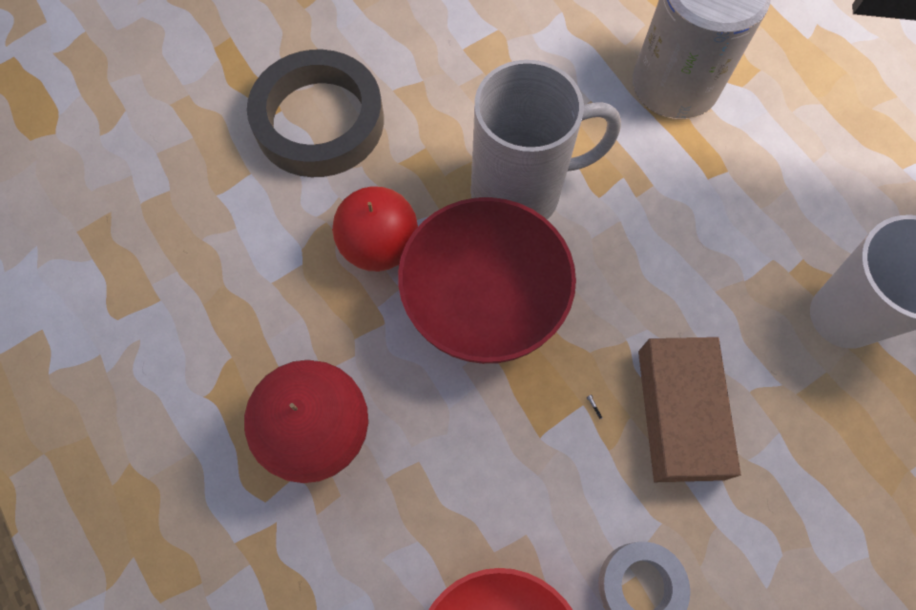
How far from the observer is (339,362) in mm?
515

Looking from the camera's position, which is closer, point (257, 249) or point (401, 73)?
point (257, 249)

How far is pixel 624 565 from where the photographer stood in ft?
1.475

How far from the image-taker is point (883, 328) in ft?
1.512

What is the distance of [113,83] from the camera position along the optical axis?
0.599 m

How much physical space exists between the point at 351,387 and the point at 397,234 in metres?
0.114

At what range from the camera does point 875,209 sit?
1.838 ft

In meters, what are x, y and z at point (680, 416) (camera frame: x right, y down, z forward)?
(0.148, 0.074, 0.470)

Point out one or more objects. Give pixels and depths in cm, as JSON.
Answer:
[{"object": "cup", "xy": [857, 296], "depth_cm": 45.7}]

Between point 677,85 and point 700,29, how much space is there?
0.060m

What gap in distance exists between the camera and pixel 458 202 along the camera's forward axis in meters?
0.504

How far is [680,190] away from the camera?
1.856 ft

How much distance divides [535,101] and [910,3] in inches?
9.21

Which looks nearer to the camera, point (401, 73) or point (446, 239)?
point (446, 239)

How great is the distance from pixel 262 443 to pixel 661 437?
0.255 m

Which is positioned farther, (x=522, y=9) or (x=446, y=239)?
(x=522, y=9)

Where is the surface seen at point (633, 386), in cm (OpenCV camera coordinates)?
(12.6, 5.9, 51.0)

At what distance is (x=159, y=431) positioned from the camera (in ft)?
1.631
